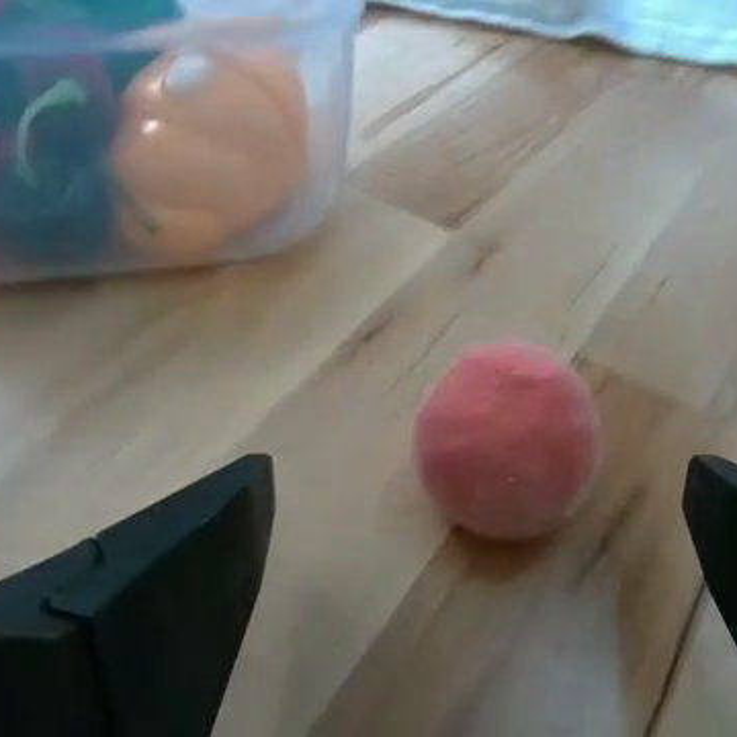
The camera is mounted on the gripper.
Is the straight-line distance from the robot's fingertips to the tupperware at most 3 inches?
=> No
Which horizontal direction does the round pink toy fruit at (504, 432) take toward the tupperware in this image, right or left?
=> Left
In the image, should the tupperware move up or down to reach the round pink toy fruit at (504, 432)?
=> Down
